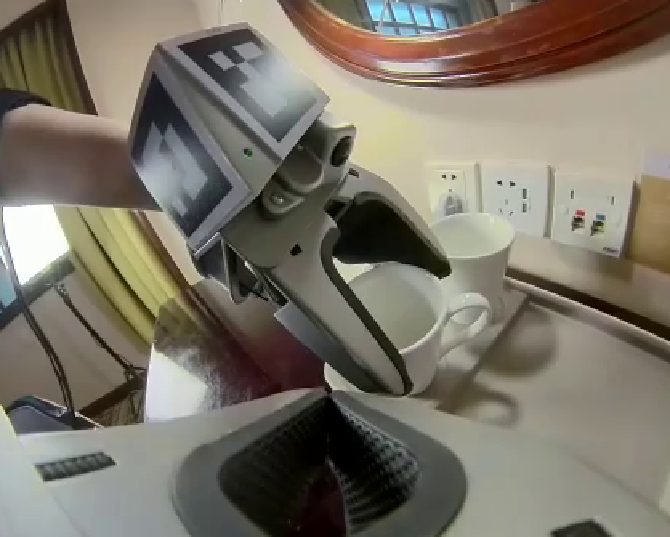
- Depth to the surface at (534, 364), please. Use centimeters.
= 17.7
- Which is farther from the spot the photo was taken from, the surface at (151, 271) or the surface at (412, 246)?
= surface at (151, 271)
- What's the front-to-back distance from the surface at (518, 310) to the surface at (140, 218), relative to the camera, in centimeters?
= 67.6
